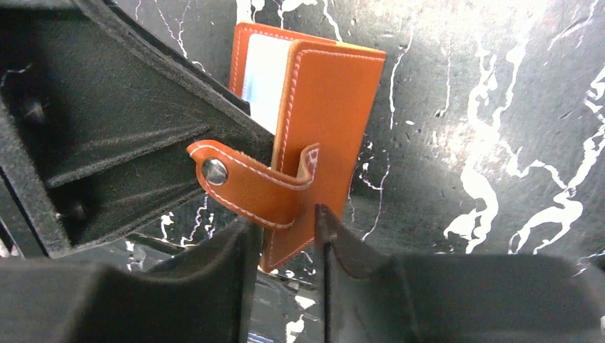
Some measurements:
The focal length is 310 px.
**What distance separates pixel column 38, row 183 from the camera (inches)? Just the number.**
2.8

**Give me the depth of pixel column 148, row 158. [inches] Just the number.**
3.8

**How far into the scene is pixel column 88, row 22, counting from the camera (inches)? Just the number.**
2.9

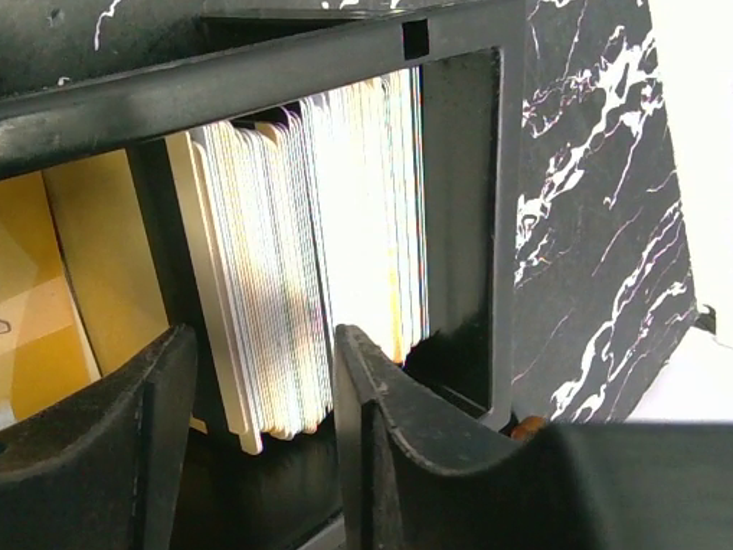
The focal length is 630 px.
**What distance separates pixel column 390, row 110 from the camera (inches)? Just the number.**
6.0

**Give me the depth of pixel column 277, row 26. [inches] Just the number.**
6.0

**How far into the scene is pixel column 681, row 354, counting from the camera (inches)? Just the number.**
21.6

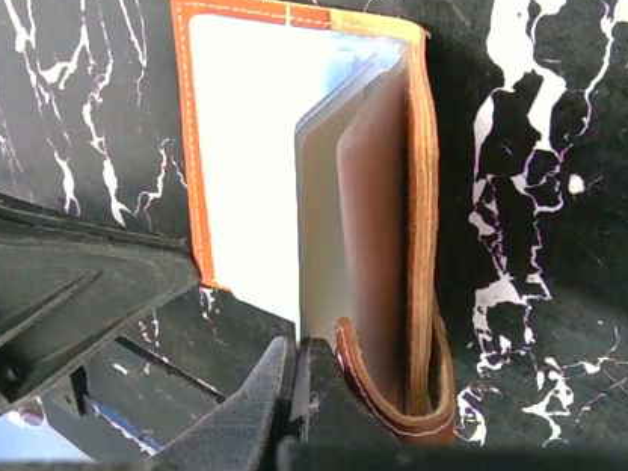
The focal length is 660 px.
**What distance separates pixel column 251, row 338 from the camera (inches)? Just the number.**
10.3

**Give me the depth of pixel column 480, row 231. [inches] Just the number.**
6.9

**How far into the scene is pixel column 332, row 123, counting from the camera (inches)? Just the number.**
5.3

